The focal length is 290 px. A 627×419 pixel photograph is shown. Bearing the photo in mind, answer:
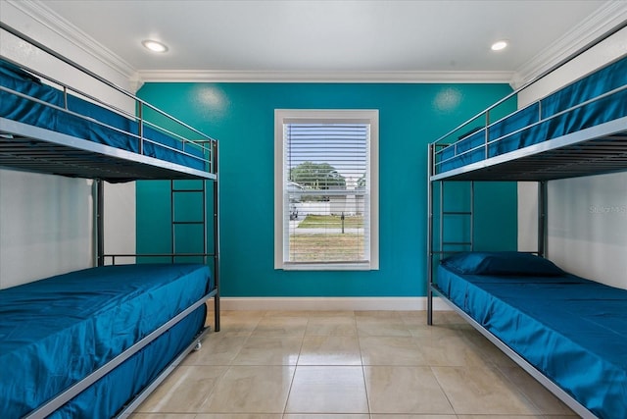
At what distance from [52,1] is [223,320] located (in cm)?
283

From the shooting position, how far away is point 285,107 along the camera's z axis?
3098 mm

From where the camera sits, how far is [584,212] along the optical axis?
2410 millimetres

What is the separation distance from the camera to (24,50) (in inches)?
77.0

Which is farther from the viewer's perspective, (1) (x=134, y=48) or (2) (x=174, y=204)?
(2) (x=174, y=204)

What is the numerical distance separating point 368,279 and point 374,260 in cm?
21

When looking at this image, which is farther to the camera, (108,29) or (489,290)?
(108,29)

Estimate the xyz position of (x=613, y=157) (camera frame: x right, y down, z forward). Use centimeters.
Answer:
(169, -29, 162)

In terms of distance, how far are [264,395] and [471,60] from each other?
10.8 feet

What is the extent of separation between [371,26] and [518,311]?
221cm

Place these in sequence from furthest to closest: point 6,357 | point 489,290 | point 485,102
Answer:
point 485,102 > point 489,290 > point 6,357

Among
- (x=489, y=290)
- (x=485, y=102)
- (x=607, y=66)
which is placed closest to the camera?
(x=607, y=66)

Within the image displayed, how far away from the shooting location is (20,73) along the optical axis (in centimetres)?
126

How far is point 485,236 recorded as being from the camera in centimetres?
309

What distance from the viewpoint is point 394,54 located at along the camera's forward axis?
8.78 ft

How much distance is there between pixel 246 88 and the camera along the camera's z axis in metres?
3.10

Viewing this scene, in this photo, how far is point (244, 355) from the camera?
7.19 feet

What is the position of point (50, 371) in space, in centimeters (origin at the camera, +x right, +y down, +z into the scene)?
(-96, 59, 105)

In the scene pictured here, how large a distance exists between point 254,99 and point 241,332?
7.68ft

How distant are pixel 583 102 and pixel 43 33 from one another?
3.36 metres

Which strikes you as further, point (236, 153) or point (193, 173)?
point (236, 153)

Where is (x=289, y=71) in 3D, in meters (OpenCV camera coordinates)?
(-0.25, -1.44, 3.00)

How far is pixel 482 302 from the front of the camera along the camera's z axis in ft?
6.29
